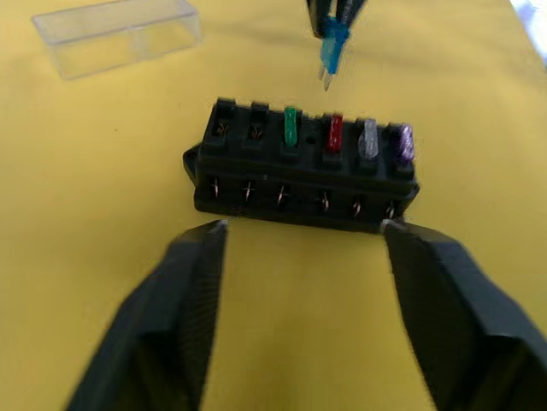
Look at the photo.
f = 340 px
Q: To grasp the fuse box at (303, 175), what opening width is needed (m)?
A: 0.05
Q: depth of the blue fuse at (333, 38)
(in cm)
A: 11
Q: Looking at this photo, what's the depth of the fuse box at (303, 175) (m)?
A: 0.14
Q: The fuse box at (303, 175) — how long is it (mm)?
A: 105
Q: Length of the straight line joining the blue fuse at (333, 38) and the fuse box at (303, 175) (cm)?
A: 5
